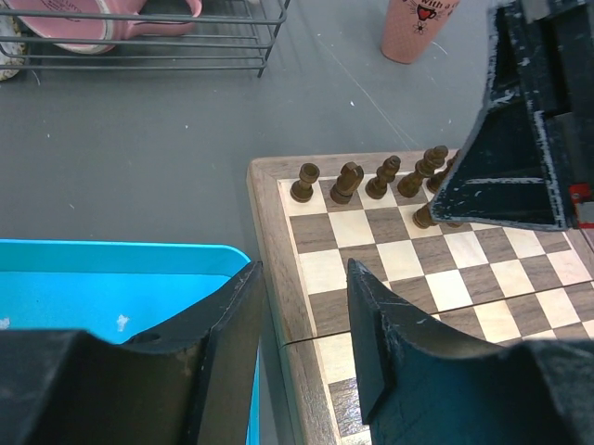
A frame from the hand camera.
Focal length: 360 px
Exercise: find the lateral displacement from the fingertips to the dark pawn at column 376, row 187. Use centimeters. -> Right by 5.7 cm
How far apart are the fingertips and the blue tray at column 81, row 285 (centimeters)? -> About 17.1 cm
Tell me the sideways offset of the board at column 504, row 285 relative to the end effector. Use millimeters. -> Right by 157 mm
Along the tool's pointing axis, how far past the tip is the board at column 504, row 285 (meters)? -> About 0.064 m
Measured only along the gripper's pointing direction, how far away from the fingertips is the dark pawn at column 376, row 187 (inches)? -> About 4.9 in
